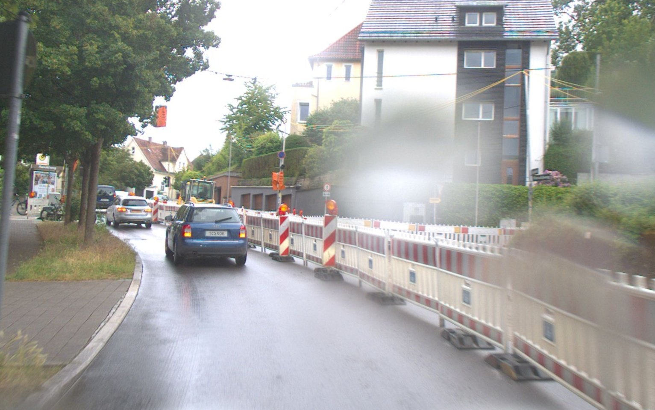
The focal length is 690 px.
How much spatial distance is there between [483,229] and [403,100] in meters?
9.70

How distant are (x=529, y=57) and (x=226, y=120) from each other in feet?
148

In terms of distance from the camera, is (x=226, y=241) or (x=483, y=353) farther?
(x=226, y=241)

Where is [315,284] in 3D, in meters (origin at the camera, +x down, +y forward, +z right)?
(1.43, 13.05, -0.22)

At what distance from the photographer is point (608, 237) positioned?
18257 millimetres

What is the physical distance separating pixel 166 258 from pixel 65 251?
2.96 metres

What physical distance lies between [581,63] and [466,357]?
47788mm

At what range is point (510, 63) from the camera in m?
38.3

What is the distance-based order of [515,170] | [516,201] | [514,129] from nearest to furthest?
1. [516,201]
2. [515,170]
3. [514,129]

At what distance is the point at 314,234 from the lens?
16.5m

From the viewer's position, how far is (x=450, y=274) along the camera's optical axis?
860 centimetres

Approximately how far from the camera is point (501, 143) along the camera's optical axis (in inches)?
1493

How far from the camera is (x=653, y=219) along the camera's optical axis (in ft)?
55.1

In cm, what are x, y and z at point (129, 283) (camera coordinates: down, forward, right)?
(133, 1242, -356)

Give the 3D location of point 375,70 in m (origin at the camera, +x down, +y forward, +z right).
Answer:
(-7.34, 39.65, 2.78)

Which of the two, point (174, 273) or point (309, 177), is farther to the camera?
point (309, 177)

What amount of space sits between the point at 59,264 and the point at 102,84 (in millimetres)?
4108

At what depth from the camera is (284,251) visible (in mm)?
18451

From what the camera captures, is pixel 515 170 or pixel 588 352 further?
pixel 515 170

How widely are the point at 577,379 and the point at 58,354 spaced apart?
15.5 ft

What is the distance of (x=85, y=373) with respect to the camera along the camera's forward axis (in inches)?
237

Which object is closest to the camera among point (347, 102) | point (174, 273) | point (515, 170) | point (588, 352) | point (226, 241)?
point (588, 352)

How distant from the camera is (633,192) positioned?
18.4 m
